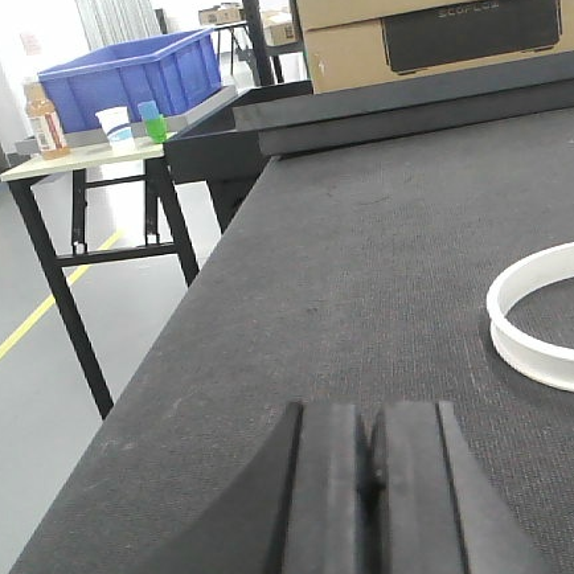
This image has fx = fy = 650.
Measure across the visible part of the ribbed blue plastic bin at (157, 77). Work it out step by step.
True size ≈ 49.1 cm
Edge pixels: (51, 99), (218, 65)
Size in the image = sqrt((218 - 51)^2 + (99 - 65)^2) = 170 px
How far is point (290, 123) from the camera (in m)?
0.993
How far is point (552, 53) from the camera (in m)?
0.927
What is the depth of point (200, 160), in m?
1.523
